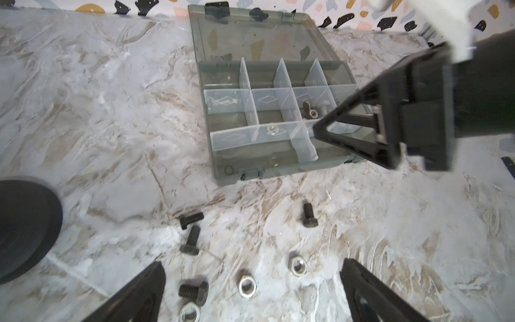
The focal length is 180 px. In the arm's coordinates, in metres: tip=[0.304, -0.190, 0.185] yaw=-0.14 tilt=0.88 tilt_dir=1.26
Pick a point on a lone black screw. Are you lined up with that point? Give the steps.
Lone black screw: pixel (309, 214)
Going straight down, the gripper lands at: (229, 256)
Offset right in the image ~ 0.122 m
Offset up in the image ~ 0.054 m
Image right, in the arm's axes = (cos(yaw), sin(yaw)) = (cos(-0.14), sin(-0.14)) = (0.990, -0.140)
Image up, in the arm's axes = (-sin(yaw), cos(yaw)) = (0.140, 0.990)
Move = offset right * image right + offset up * image up = 0.122 * (0.990, -0.140) + 0.054 * (0.140, 0.990) = (0.128, 0.036) m
Target = tip + move = (0.304, -0.190) + (0.128, 0.036) = (0.432, -0.154) m
Length of the move = sqrt(0.128**2 + 0.036**2) = 0.133 m
Lined up (within 0.02 m)? 0.133 >= 0.02, so no
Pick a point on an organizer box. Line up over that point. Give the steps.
Organizer box: pixel (237, 178)
Going straight down, the gripper lands at: (229, 256)
Offset right in the image ~ 0.002 m
Offset up in the image ~ 0.092 m
Image right, in the arm's axes = (cos(yaw), sin(yaw)) = (cos(-0.14), sin(-0.14)) = (0.990, -0.140)
Image up, in the arm's axes = (-sin(yaw), cos(yaw)) = (0.140, 0.990)
Move = offset right * image right + offset up * image up = 0.002 * (0.990, -0.140) + 0.092 * (0.140, 0.990) = (0.015, 0.091) m
Target = tip + move = (0.304, -0.190) + (0.015, 0.091) = (0.319, -0.099) m
Length of the move = sqrt(0.015**2 + 0.091**2) = 0.092 m
Already lined up (within 0.02 m)? 0.092 >= 0.02, so no
